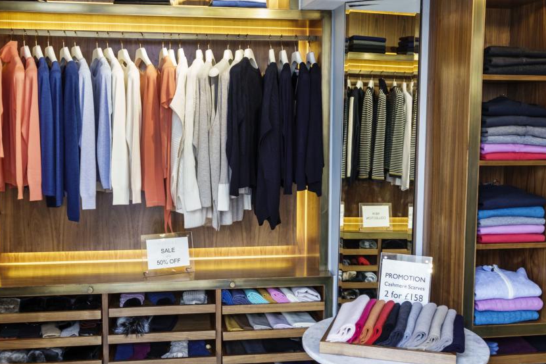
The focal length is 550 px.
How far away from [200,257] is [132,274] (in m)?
0.54

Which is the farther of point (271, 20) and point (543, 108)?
point (271, 20)

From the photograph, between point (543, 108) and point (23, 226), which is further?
point (23, 226)

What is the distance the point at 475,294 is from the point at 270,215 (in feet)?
3.60

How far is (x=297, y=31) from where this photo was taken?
11.1ft

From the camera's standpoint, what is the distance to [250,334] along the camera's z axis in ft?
9.74

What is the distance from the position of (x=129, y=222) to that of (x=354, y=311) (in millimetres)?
1690

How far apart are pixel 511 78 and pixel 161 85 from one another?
1.77m

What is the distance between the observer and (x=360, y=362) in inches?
78.3

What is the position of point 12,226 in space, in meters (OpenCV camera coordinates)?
(-1.57, 0.27, 3.30)

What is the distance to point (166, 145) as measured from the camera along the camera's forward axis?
301 cm

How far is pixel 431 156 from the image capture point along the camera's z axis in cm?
277

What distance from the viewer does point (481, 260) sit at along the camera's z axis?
293 cm

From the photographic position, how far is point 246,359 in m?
2.95

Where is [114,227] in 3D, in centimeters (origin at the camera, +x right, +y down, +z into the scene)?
(-98, 28, 338)

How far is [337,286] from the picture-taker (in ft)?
10.0

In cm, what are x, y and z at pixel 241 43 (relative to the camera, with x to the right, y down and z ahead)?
(-20, -85, 337)

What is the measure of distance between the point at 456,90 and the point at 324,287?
4.21 feet

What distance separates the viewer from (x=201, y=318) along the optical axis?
312 cm

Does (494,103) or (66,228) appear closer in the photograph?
(494,103)

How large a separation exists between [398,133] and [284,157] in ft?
2.04
